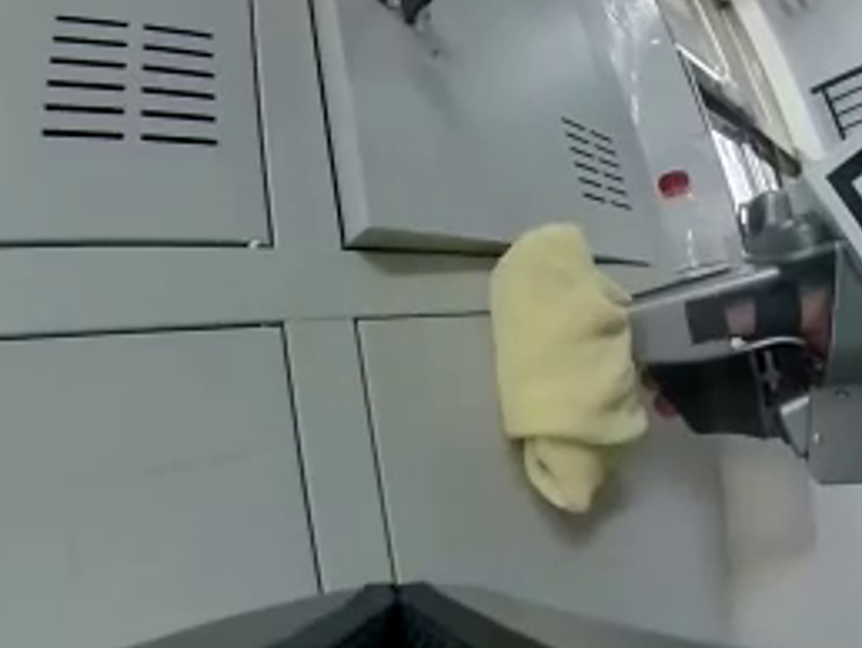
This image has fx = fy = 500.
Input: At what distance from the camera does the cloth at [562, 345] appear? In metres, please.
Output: 0.214 m
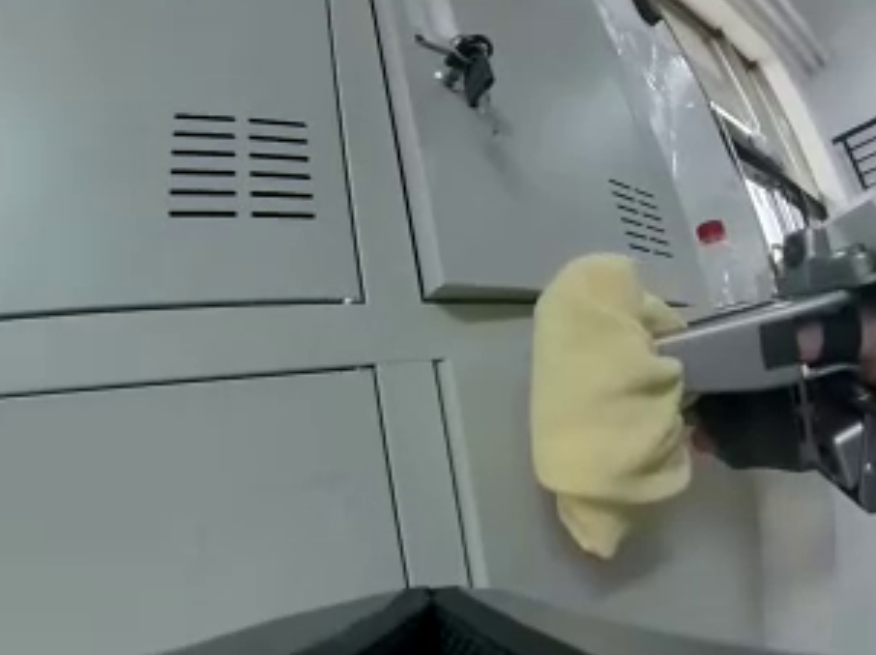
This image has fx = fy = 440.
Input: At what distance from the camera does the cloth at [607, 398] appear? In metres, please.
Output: 0.162 m
